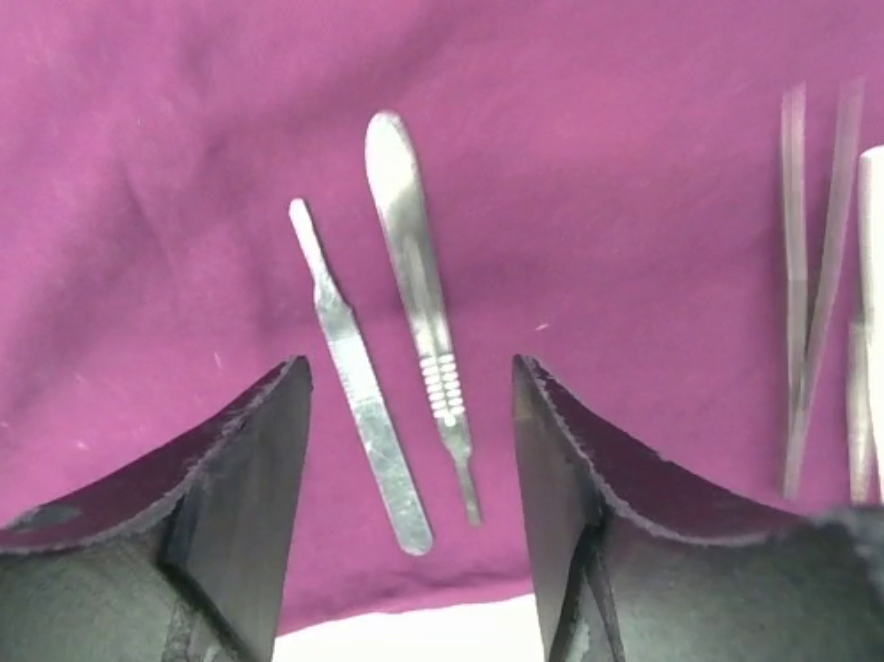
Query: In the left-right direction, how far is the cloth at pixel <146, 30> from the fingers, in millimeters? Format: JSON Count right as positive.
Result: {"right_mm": -65}
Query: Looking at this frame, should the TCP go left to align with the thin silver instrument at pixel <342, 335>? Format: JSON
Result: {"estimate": true}
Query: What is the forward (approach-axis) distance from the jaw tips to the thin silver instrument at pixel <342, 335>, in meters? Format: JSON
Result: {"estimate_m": 0.035}
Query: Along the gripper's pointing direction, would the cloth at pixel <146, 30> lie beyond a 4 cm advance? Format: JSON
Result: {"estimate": true}
